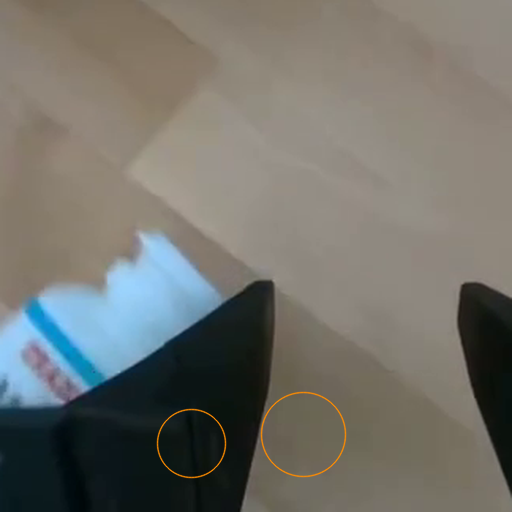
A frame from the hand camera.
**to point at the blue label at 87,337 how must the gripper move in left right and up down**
left 2.9 inches; down 0.8 inches

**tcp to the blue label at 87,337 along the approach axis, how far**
0.9 inches

